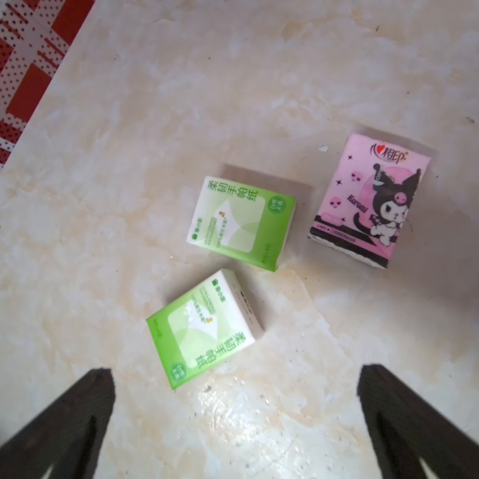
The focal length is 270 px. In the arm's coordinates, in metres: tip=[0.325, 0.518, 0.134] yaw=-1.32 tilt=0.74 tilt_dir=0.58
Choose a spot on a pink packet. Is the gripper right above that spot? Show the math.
Pink packet: pixel (371, 198)
Spot straight below the gripper: (276, 345)
Error right in the picture ≈ 0.067 m
Error up in the picture ≈ 0.090 m
Picture right, in the arm's axes = (cos(yaw), sin(yaw)) = (cos(-1.32), sin(-1.32)) = (0.248, -0.969)
Picture up, in the arm's axes = (-sin(yaw), cos(yaw)) = (0.969, 0.248)
Move = error right · picture right + error up · picture up = 0.067 · (0.248, -0.969) + 0.090 · (0.969, 0.248) = (0.104, -0.043) m
New position = tip + move = (0.325, 0.518) + (0.104, -0.043) = (0.429, 0.475) m
Distance to move = √(0.104² + (-0.043)²) = 0.113 m
Lined up (within 0.02 m)? 0.113 ≥ 0.02, so no
